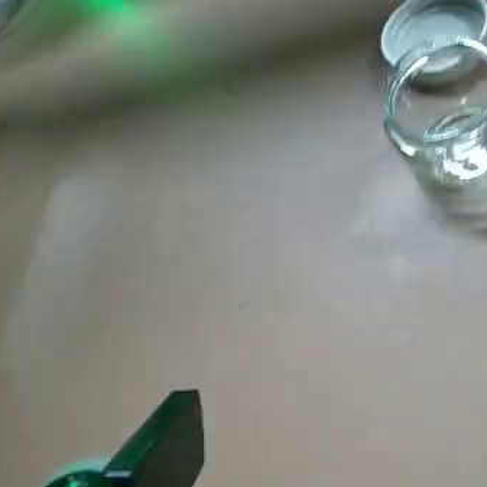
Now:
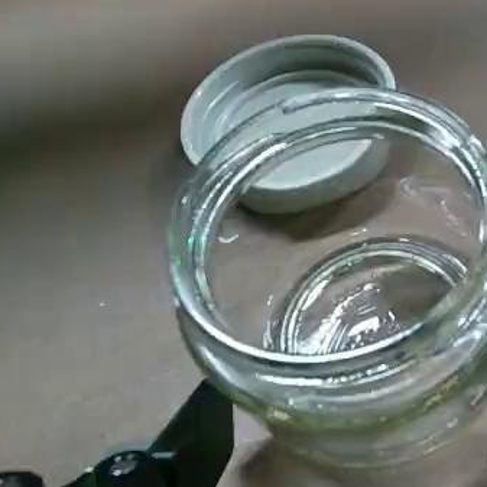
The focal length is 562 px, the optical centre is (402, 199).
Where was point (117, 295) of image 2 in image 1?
[353, 124]
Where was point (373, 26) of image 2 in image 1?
out of view
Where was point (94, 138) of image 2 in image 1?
[336, 46]
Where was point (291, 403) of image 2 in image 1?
[421, 145]
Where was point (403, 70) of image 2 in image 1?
out of view
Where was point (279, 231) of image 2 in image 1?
[428, 94]
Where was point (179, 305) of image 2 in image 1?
[385, 113]
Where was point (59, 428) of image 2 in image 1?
[333, 176]
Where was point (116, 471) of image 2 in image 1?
on the gripper
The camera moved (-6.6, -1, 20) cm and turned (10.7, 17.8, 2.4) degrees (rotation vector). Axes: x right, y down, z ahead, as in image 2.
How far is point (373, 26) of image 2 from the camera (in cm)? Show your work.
In image 1: out of view, so can't triangulate
Depth: about 27.6 cm
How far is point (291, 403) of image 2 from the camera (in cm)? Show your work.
In image 1: (421, 145)
Lens distortion: small
Without the rotation = (421, 145) rotated by (-10.7, -17.8, -2.4) degrees = (242, 254)
Parallax in y = 254 - 403 = -149 px
Pixels from centre = 254 - 199 = 55 px
Depth = (focal length * move down - pixels from centre * move ahead) / parallax = (562 * (-1) - 55 * 20) / (-149) = (-562 - 1100) / (-149) = -1662 / (-149) = 11.2 cm
